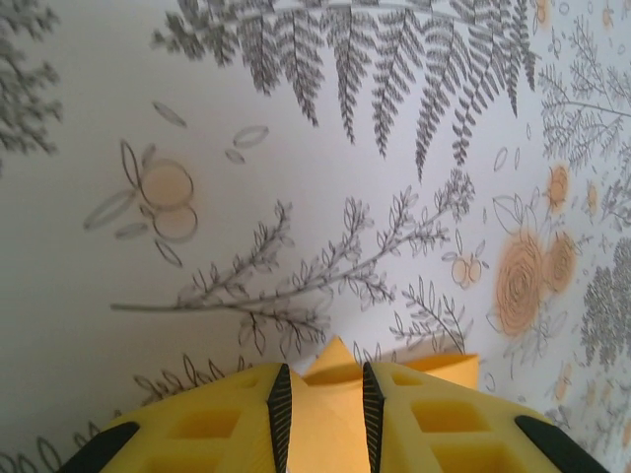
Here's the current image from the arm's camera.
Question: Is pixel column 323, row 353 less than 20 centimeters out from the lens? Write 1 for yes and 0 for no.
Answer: 1

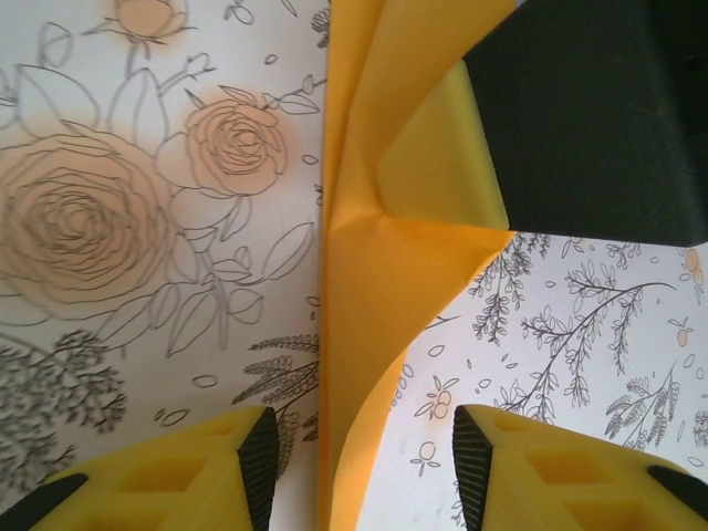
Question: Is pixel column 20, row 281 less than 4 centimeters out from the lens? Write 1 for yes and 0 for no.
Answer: 0

